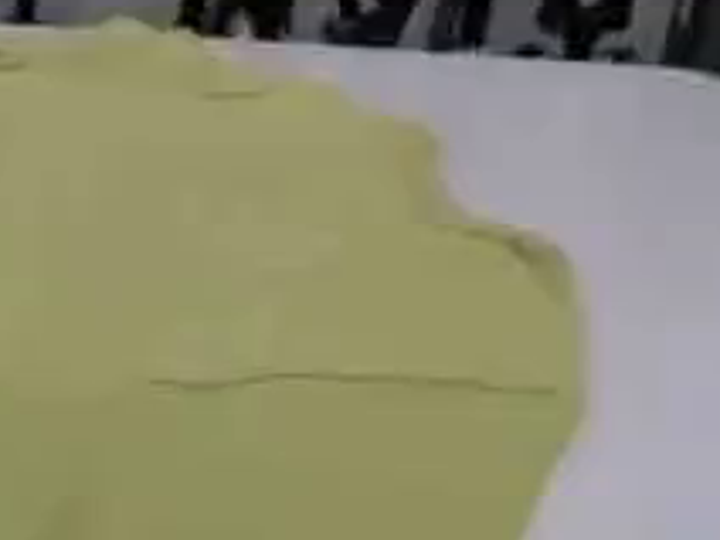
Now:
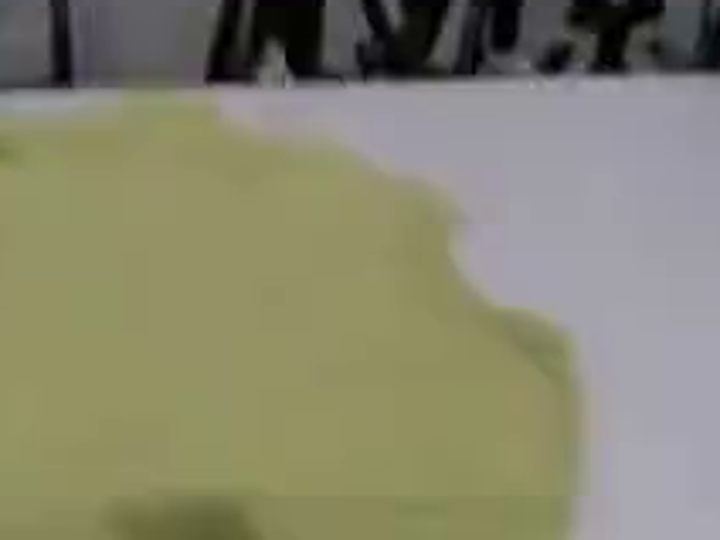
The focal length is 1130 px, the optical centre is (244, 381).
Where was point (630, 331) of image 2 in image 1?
[621, 285]
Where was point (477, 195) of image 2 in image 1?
[459, 152]
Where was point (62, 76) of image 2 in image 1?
[28, 19]
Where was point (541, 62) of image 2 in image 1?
[515, 53]
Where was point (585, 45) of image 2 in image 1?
[554, 46]
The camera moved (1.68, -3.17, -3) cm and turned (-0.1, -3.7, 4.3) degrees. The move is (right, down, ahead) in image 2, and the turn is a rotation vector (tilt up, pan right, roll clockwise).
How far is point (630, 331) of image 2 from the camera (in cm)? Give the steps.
Same point in image 1: (621, 285)
Lens distortion: small
Corrected for the turn = (621, 285) rotated by (0.1, 3.7, -4.3) degrees = (695, 249)
Parallax in y = 249 − 331 = -82 px
Pixels from centre = 249 − 381 = -132 px
Depth = (focal length × move down − pixels from centre × move ahead) / parallax = (1130 × (-3.17) − (-132) × (-3)) / (-82) = (-3582.1 − 396) / (-82) = -3978.1 / (-82) = 48.5 cm
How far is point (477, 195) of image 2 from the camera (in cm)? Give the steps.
Same point in image 1: (459, 152)
Lens distortion: small
Corrected for the turn = (459, 152) rotated by (0.1, 3.7, -4.3) degrees = (517, 128)
Parallax in y = 128 − 195 = -67 px
Pixels from centre = 128 − 381 = -253 px
Depth = (focal length × move down − pixels from centre × move ahead) / parallax = (1130 × (-3.17) − (-253) × (-3)) / (-67) = (-3582.1 − 759) / (-67) = -4341.1 / (-67) = 64.8 cm
